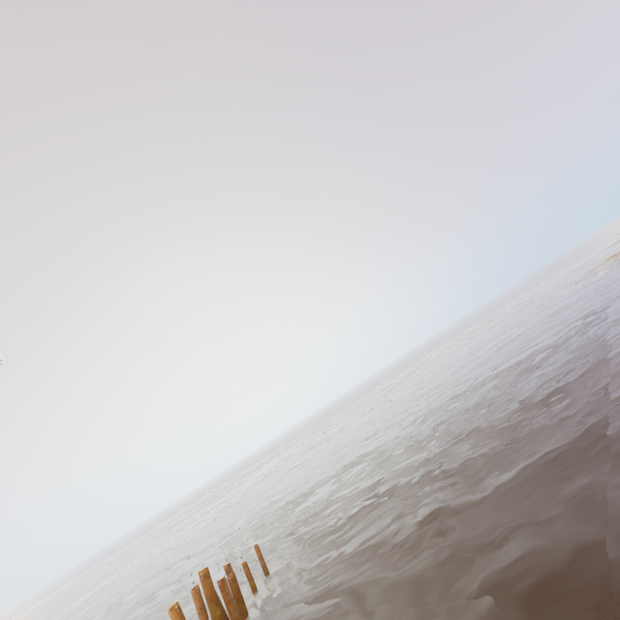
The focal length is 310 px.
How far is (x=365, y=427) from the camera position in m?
37.9

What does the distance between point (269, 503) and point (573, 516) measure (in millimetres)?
28207

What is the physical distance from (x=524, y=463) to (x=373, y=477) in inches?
389

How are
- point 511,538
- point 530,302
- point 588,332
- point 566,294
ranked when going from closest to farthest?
point 511,538 < point 588,332 < point 566,294 < point 530,302

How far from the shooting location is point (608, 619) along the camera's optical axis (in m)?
4.71

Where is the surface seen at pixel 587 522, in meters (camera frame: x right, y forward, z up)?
(5.85, 6.54, -4.48)

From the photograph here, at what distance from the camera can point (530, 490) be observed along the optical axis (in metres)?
8.59

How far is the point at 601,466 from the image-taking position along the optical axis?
25.7ft

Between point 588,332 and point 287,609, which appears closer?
point 287,609

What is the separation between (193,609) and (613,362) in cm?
2269

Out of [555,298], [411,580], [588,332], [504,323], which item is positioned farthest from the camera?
[504,323]

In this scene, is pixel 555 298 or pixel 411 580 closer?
pixel 411 580

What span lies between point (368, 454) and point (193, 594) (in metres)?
17.2

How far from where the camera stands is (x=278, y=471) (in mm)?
50531

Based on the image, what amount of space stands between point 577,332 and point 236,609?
24.3 meters

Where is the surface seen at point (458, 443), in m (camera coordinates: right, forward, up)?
(7.21, 15.04, -6.46)

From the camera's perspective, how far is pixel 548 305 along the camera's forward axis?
41.9 meters

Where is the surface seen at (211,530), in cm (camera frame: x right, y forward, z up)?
(-1114, 3512, -2497)

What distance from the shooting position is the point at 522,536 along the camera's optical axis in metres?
7.24

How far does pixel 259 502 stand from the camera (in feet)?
110

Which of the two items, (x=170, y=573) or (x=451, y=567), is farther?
(x=170, y=573)

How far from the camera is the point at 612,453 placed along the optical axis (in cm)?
800

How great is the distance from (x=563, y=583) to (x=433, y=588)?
9.60ft
